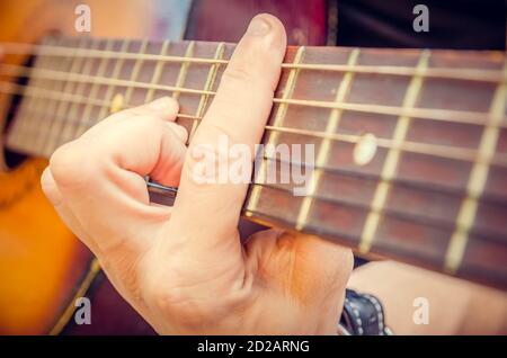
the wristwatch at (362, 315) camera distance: 24.5cm
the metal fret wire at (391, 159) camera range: 15.8cm
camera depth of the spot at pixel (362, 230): 15.9cm
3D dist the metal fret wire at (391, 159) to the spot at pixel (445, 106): 1.6cm
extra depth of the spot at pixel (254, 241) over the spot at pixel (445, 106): 4.2cm
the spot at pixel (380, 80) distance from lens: 16.3cm
